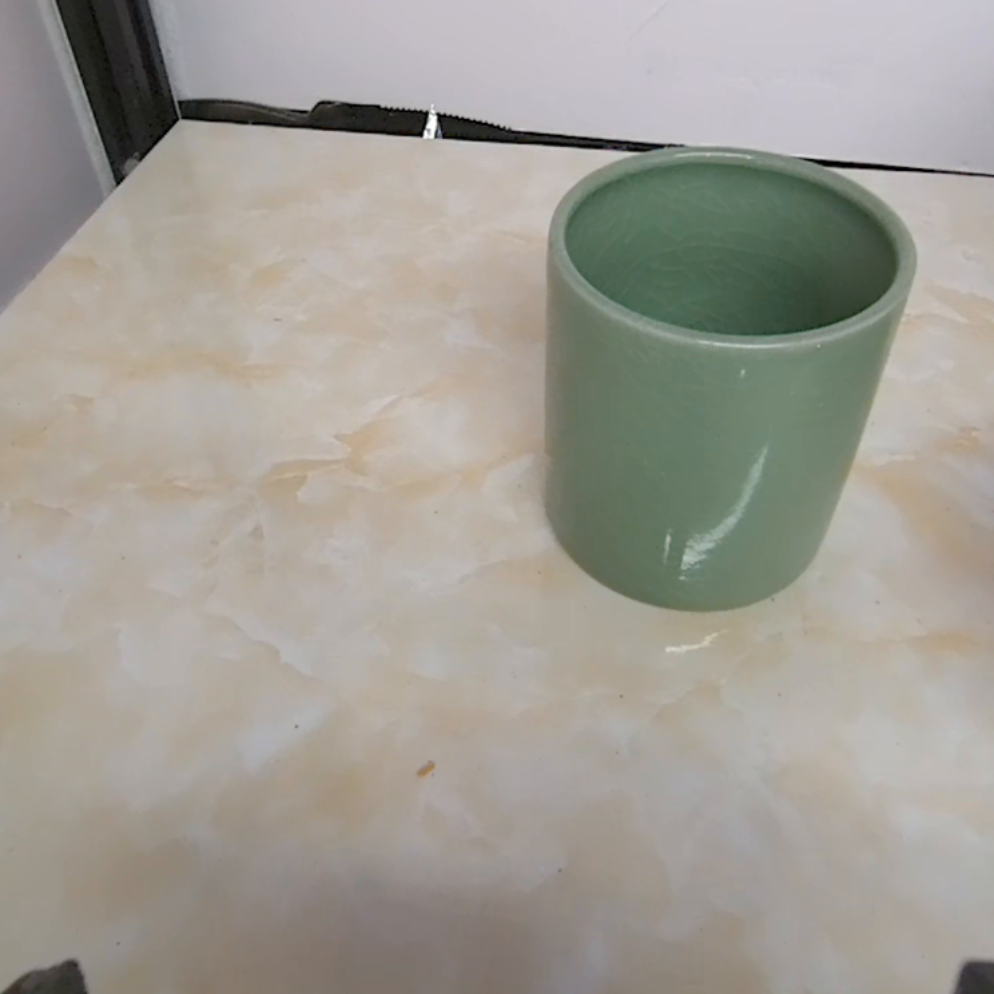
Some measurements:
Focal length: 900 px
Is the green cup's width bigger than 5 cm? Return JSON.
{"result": true}
